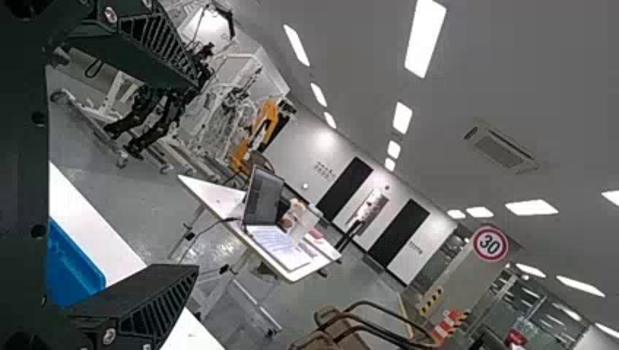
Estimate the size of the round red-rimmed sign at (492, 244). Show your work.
True span ~ 46.5 cm
Edge pixels: (473, 244), (507, 244)
Apparent span = 507 - 473 = 34 px
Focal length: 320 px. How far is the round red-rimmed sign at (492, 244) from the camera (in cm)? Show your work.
Depth = focal length * true span / apparent span = 320 * 46.5 / 34 = 437.6 cm
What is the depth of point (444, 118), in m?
4.323
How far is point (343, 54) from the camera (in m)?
4.719
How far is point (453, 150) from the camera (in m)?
5.026
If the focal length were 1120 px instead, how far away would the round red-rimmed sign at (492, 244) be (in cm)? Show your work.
Depth = focal length * true span / apparent span = 1120 * 46.5 / 34 = 1531.8 cm
